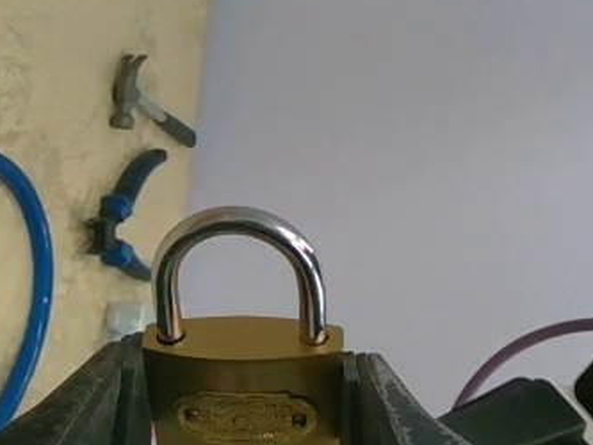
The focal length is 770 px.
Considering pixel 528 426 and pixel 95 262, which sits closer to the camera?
pixel 528 426

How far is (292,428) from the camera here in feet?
0.441

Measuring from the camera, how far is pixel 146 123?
671 millimetres

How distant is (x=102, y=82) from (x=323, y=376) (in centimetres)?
49.8

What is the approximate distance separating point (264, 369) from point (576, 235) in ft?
2.165

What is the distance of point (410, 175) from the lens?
77.7 centimetres

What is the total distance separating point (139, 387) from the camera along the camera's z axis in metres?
0.120

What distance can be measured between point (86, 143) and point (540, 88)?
45.5 cm

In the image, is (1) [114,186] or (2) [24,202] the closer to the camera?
(2) [24,202]

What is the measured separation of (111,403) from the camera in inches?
4.27

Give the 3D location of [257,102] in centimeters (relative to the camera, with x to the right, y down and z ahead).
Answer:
(-4.3, -12.9, 82.8)

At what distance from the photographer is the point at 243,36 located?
849mm

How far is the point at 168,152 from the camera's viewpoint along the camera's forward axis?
722 millimetres

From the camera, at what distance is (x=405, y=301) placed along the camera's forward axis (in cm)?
75.1

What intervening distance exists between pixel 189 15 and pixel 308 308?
2.175ft

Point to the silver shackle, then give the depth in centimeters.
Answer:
(308, 283), 13.2 centimeters

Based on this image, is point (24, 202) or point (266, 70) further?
point (266, 70)

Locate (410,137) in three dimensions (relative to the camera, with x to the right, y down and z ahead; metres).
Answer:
(0.116, -0.086, 0.785)
